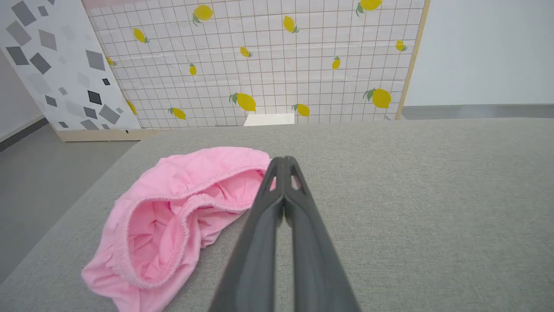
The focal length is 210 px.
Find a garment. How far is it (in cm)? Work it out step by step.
Location: (193, 193)
Edges: (134, 183), (206, 245)
Size in pixels = sqrt((206 - 134)^2 + (245 - 183)^2) = 95 px
Real size ≈ 10.2 cm
Depth = focal length * real size / size in pixels = 210 * 10.2 / 95 = 22.5 cm
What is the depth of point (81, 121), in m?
1.087
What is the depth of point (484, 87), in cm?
99.4
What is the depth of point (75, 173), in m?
0.974
